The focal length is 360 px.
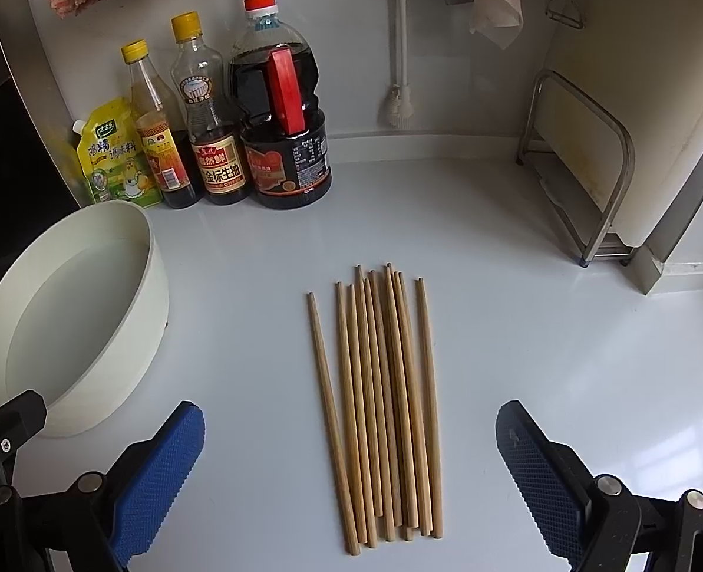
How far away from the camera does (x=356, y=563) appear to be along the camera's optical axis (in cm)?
20.4

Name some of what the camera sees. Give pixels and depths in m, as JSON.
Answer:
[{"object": "yellow seasoning pouch", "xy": [113, 154], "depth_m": 0.432}, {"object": "metal rack", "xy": [628, 169], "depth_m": 0.257}]

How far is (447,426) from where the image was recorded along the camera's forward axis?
0.268 m

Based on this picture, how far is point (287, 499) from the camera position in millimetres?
238

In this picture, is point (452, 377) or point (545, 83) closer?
point (452, 377)

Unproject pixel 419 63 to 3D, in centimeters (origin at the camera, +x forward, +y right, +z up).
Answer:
(39.7, 8.7, 28.7)

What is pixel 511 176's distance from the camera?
474mm

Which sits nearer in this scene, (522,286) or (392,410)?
(392,410)

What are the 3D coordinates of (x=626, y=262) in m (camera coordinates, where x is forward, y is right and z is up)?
(0.358, 0.342, 0.036)

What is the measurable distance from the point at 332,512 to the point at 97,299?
338 millimetres

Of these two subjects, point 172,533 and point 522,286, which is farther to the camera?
point 522,286

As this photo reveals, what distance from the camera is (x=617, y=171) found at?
0.281 metres

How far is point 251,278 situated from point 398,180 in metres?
0.234

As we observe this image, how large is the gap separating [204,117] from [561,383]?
1.538 feet

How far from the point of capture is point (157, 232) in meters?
0.444

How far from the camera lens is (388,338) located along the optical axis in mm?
317

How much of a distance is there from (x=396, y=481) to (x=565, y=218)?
0.357 meters

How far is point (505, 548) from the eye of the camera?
0.656 ft
